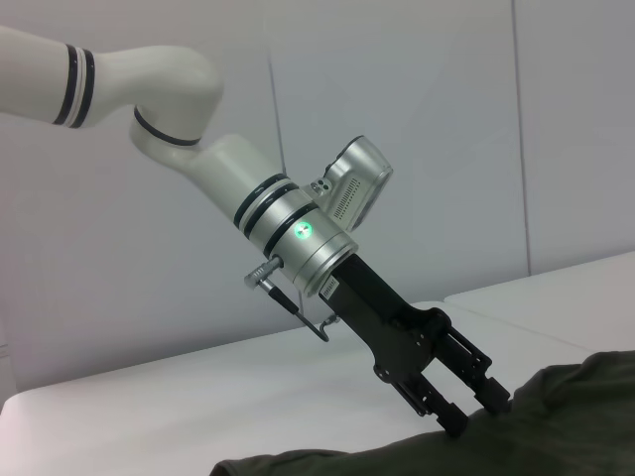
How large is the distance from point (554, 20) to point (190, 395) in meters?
0.819

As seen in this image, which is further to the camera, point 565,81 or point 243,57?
point 565,81

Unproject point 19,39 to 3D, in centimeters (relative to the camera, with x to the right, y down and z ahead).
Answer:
(-20.9, -13.8, 41.6)

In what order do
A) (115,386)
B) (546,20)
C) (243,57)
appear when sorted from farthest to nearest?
(546,20) > (243,57) > (115,386)

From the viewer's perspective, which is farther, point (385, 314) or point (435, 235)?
point (435, 235)

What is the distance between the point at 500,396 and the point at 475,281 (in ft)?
1.840

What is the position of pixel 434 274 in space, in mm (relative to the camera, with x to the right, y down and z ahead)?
(183, 56, 995)

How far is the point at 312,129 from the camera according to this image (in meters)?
0.906

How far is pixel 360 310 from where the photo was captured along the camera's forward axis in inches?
18.39

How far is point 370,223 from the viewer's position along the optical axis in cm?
95.3

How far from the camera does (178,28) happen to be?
82.0 cm

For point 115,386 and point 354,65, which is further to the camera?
point 354,65

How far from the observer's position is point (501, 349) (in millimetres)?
678

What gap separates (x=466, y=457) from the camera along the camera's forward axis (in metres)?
0.432

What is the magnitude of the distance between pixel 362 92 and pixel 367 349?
407 millimetres

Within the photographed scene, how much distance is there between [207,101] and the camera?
490mm

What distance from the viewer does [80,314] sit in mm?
805

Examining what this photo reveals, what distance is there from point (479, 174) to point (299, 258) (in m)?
0.608

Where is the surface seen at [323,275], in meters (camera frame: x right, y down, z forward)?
(0.000, 0.027, 0.467)

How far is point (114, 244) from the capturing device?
2.662 ft

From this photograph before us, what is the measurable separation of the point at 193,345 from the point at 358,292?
467 millimetres

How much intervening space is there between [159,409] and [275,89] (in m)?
0.479

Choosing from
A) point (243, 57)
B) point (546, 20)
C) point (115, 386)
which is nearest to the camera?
point (115, 386)
